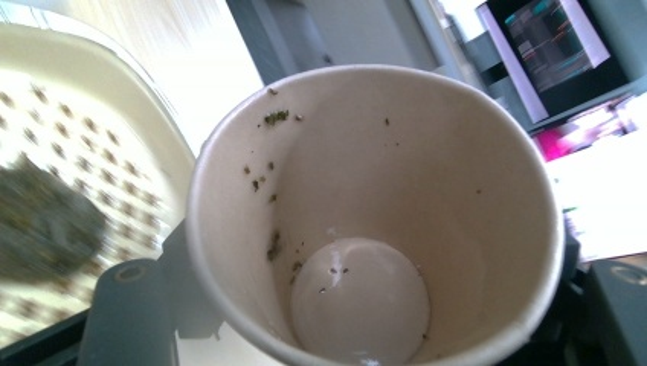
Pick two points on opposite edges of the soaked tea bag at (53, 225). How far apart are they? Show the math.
Real span ≈ 4.4 cm
Opposite edges: (53, 176), (53, 276)
Span in the image = 276 - 176 = 100 px
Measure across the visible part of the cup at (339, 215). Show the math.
Real span ≈ 7.6 cm
Opposite edges: (188, 215), (559, 215)
Span in the image = 559 - 188 = 371 px
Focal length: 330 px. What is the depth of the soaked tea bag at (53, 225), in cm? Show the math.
Depth = focal length * real span / span in the image = 330 * 4.4 / 100 = 14.5 cm
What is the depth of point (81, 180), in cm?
15.3
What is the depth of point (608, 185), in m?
1.704
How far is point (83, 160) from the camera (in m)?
0.157
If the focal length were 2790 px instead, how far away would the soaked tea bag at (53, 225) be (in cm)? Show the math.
Depth = focal length * real span / span in the image = 2790 * 4.4 / 100 = 122.8 cm
